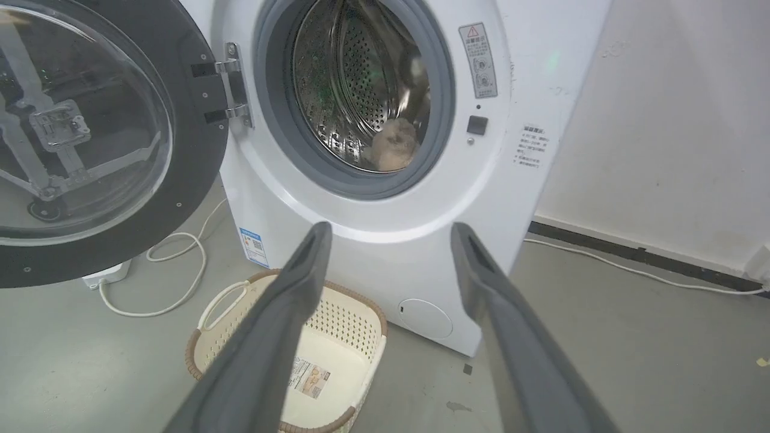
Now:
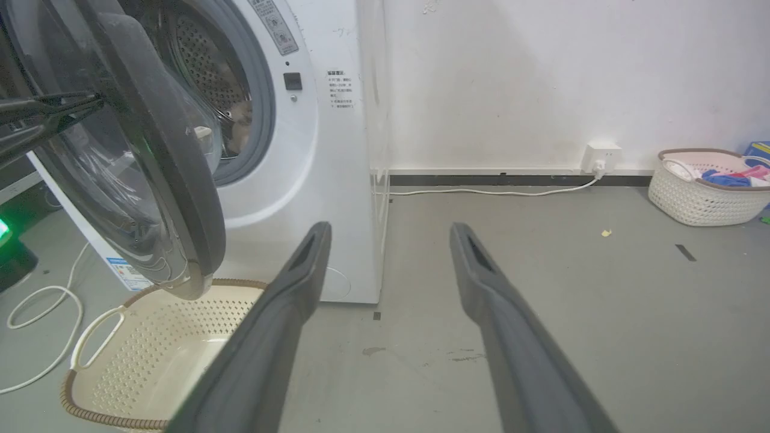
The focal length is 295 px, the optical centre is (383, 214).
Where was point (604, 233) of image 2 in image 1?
[759, 361]
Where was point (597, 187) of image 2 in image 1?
[760, 300]
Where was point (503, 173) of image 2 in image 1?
[641, 248]
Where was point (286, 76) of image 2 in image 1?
[472, 118]
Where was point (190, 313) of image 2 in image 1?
hidden
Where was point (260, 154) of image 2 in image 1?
[412, 182]
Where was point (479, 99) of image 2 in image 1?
[641, 161]
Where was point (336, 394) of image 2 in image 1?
out of view
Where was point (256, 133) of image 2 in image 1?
[418, 162]
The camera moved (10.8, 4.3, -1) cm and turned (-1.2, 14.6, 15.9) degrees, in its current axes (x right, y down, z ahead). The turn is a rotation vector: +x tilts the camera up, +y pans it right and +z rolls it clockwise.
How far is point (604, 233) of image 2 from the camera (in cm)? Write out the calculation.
Match in image 1: (759, 361)
Lens distortion: too large to triangulate
Depth by eye ≈ 82.7 cm
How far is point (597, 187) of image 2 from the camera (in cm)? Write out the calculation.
Match in image 1: (760, 300)
Lens distortion: too large to triangulate
Depth by eye ≈ 101.3 cm
